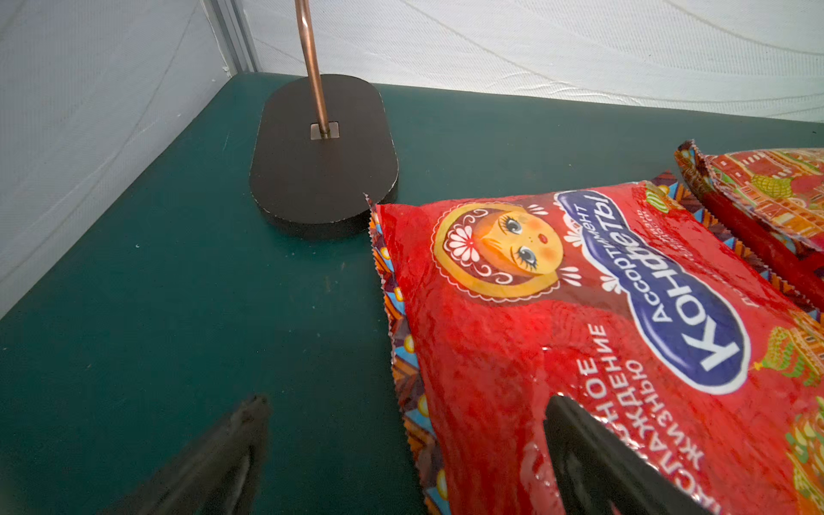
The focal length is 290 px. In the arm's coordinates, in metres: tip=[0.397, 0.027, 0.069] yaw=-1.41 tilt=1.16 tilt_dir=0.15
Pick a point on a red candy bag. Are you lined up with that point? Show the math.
Red candy bag: pixel (582, 294)
Where the gripper would land, going straight down: (406, 433)
Error right in the image: about 0.081 m
Error up in the image: about 0.049 m
Image right, in the arm's axes = (cos(yaw), sin(yaw)) = (cos(-1.41), sin(-1.41)) = (0.160, -0.987)
Image up, in the arm's axes = (-sin(yaw), cos(yaw)) = (0.987, 0.160)
Move = error right * image right + error up * image up = 0.081 * (0.160, -0.987) + 0.049 * (0.987, 0.160) = (0.061, -0.072) m
Target = tip + move = (0.397, 0.027) + (0.061, -0.072) = (0.458, -0.045) m
Length of the move = sqrt(0.061^2 + (-0.072)^2) = 0.094 m
Lined up (within 0.02 m)? 0.094 >= 0.02, so no
